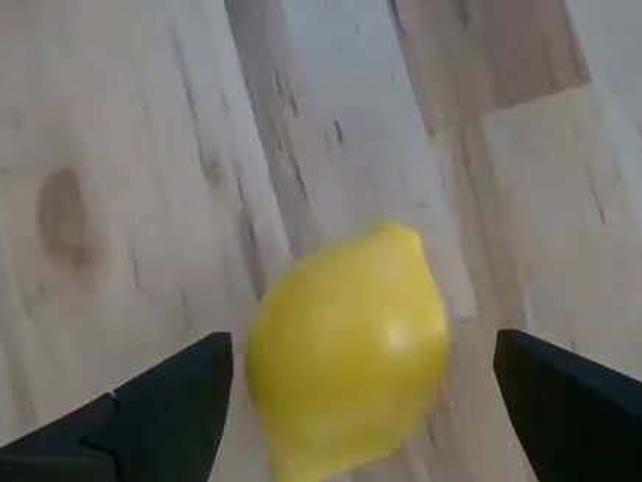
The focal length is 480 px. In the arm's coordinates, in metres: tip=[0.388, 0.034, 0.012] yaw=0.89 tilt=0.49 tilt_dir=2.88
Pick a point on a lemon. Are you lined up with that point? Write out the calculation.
Lemon: pixel (348, 354)
Going straight down, the gripper lands at: (373, 346)
Gap right in the image: about -0.004 m
Gap up in the image: about 0.000 m
Image right, in the arm's axes = (cos(yaw), sin(yaw)) = (cos(0.89), sin(0.89)) = (0.629, 0.777)
Image up, in the arm's axes = (-sin(yaw), cos(yaw)) = (-0.777, 0.629)
Move = gap right * image right + gap up * image up = -0.004 * (0.629, 0.777) + 0.000 * (-0.777, 0.629) = (-0.003, -0.003) m
Target = tip + move = (0.388, 0.034) + (-0.003, -0.003) = (0.385, 0.031) m
Length of the move = sqrt((-0.003)^2 + (-0.003)^2) = 0.004 m
Lined up (within 0.02 m)? 0.004 < 0.02, so yes
